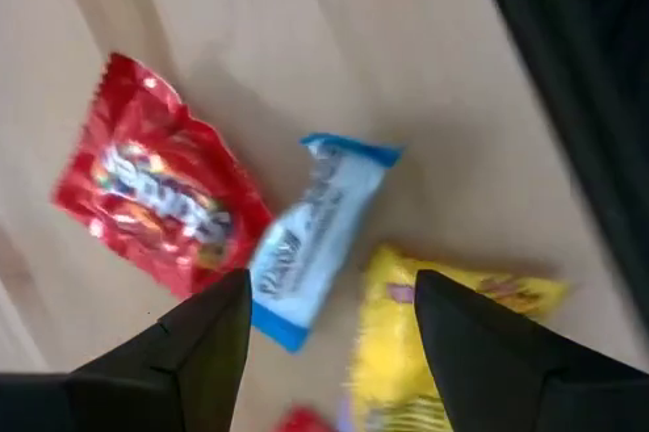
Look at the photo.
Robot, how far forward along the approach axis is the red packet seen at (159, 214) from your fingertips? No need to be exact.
6 centimeters.
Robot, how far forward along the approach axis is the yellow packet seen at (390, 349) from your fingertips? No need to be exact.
3 centimeters.
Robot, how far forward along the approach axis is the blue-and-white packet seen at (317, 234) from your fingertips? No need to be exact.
3 centimeters.
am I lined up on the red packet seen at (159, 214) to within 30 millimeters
No.
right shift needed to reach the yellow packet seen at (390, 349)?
Yes.
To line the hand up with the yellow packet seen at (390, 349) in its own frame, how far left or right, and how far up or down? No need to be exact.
2 centimeters to the right and 4 centimeters down.
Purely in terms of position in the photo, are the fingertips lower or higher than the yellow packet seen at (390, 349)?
Higher.
